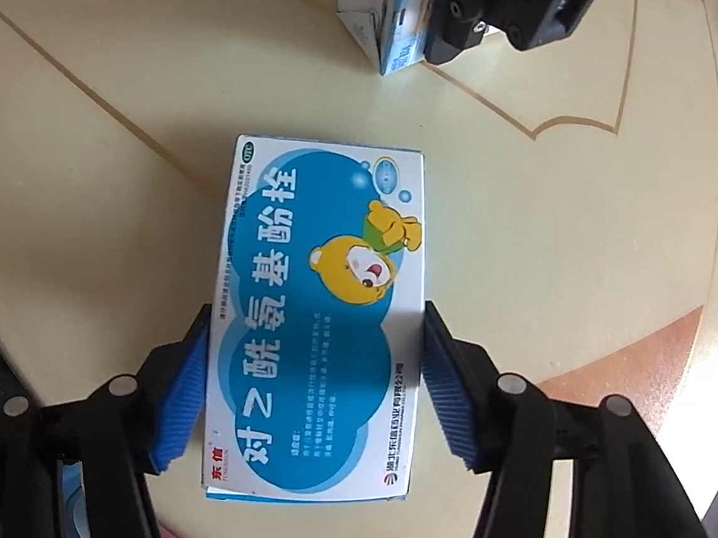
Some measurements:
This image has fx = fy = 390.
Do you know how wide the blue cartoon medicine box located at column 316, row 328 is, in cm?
6 centimetres
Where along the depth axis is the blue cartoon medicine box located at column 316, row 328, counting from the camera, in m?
0.10 metres
